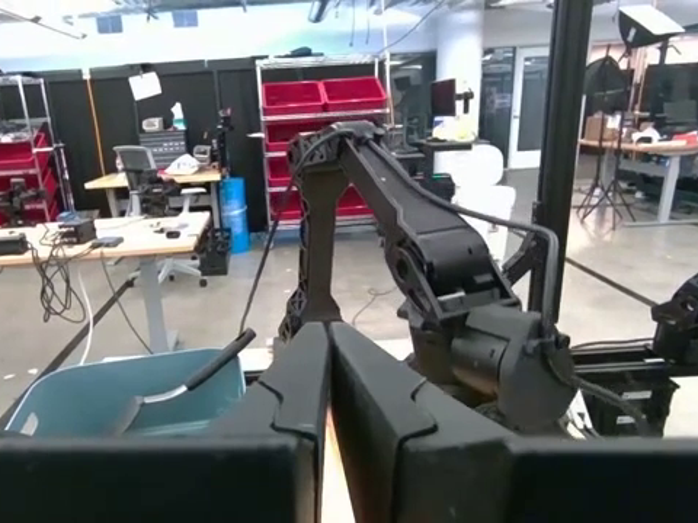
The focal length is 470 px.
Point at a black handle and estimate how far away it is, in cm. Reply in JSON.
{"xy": [230, 350], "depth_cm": 65.4}
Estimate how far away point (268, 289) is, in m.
3.58
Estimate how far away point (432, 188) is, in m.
3.82
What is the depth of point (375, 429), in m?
0.07
